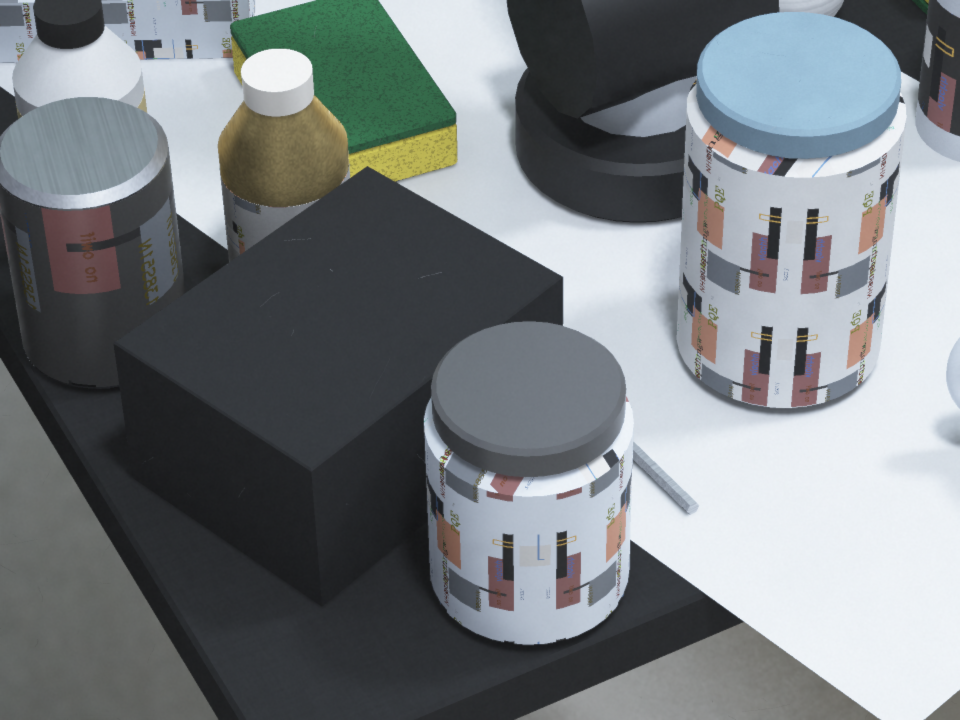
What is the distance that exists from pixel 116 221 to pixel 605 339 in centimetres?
22.8

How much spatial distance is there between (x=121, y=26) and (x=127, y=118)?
0.685 feet

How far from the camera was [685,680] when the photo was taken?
2.068 meters

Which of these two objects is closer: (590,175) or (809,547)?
(809,547)

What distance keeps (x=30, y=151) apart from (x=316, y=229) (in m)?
0.124

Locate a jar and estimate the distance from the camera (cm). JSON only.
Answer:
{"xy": [789, 208], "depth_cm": 112.7}

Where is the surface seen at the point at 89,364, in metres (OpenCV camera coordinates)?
(-0.169, 0.002, 1.211)

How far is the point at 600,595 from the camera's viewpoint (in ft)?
3.620

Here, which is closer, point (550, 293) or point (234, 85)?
point (550, 293)

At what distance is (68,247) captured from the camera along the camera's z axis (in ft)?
3.824

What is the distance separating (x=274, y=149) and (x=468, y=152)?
178 millimetres

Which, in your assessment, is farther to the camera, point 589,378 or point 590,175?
point 590,175

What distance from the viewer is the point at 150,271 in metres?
1.190

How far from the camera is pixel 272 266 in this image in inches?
45.81

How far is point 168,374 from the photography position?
3.664 ft

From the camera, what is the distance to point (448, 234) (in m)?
1.177

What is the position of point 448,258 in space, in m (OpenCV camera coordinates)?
(-0.013, -0.042, 1.166)

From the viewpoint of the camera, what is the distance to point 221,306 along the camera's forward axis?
1146 mm
